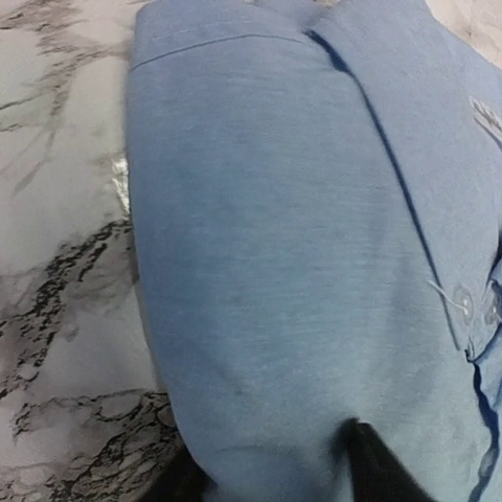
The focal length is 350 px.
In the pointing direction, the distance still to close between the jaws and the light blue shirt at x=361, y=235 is 0.048 m.
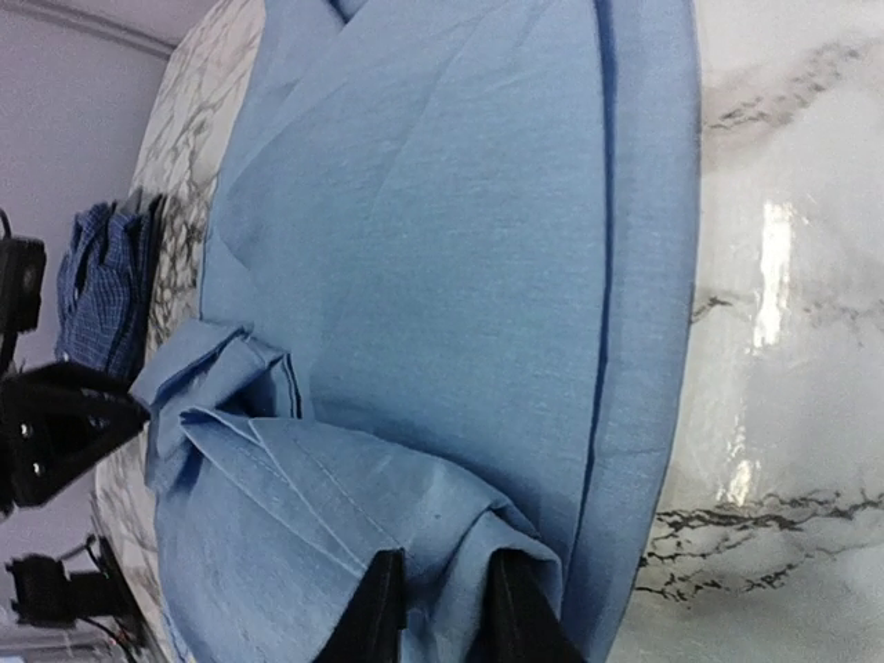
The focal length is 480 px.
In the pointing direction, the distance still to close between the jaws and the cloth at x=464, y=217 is 0.066 m.
